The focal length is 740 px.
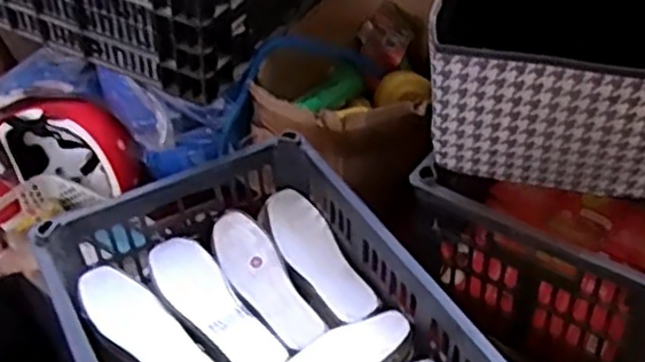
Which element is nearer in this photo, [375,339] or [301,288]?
[375,339]

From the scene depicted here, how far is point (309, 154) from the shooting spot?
951 millimetres

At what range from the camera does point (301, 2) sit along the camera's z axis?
1.191 meters

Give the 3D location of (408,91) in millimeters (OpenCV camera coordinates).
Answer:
(131, -137, 1126)

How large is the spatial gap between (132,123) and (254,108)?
20.3 cm

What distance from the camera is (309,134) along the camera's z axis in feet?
3.331

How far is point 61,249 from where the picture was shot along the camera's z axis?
0.873 m

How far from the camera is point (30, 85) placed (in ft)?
3.811

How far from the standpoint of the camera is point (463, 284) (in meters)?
1.001

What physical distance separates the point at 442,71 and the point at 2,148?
77.4cm

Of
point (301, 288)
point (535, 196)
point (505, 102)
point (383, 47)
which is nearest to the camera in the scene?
point (505, 102)

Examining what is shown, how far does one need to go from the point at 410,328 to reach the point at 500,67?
304mm

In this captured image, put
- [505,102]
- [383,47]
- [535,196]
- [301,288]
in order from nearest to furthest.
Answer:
[505,102], [301,288], [535,196], [383,47]

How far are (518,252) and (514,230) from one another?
0.038 m

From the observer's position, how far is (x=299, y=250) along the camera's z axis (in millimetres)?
967

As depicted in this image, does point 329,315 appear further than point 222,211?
No

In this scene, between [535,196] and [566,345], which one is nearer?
[566,345]

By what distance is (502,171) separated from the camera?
34.81 inches

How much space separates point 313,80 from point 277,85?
82 millimetres

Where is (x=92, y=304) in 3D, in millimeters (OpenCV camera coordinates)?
(-268, 144, 896)

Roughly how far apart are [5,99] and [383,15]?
60.9 centimetres

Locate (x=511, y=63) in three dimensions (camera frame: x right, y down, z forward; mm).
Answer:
(202, -126, 783)

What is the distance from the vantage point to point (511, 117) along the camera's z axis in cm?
81.8
